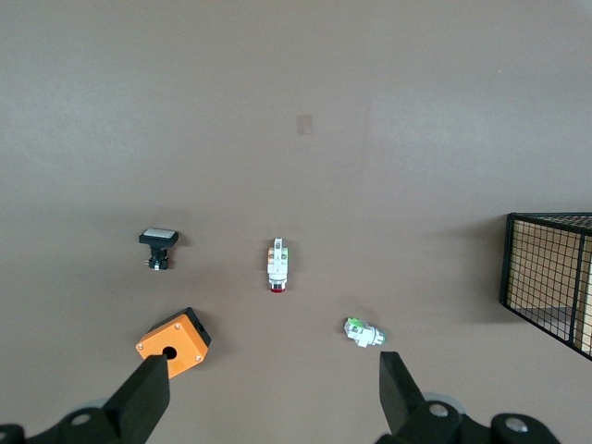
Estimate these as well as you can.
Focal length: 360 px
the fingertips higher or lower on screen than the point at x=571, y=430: higher
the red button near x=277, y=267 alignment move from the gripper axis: left: 24 millimeters / down: 34 millimeters
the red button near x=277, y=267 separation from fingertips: 381 millimeters
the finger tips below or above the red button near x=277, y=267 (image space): below
